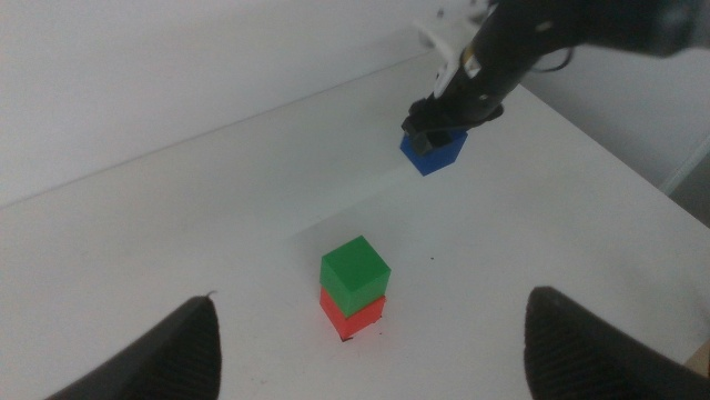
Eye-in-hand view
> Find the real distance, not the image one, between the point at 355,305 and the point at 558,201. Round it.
37 centimeters
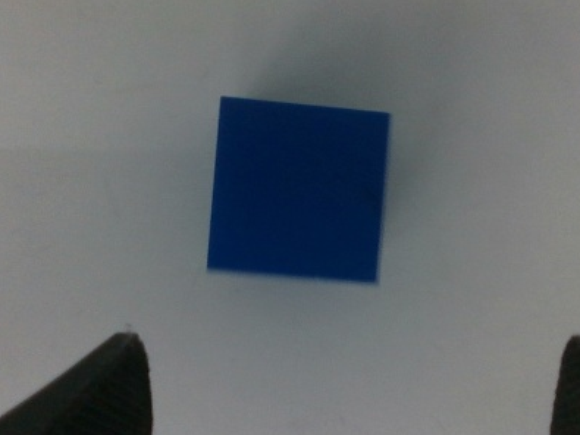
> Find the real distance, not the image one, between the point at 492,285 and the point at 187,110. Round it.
13 centimeters
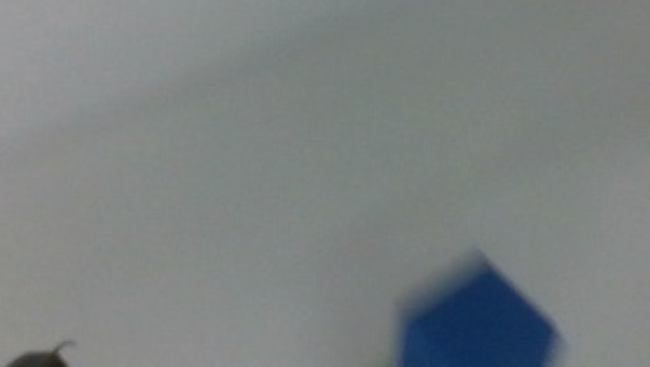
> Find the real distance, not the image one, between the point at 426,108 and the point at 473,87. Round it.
4 centimeters
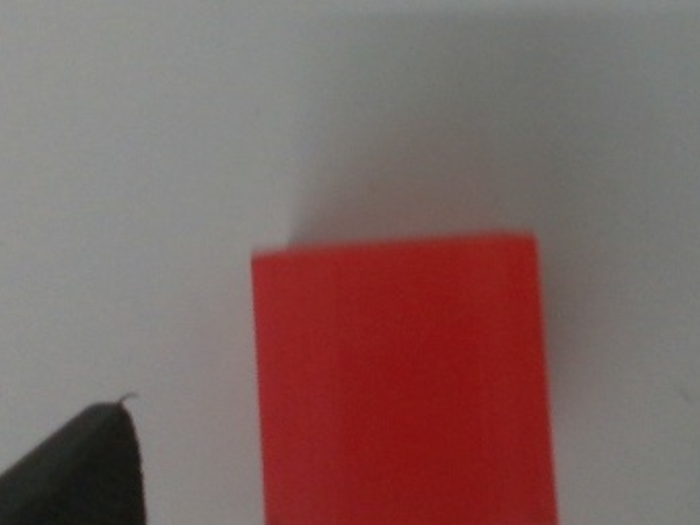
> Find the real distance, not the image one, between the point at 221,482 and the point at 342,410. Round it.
7 centimeters
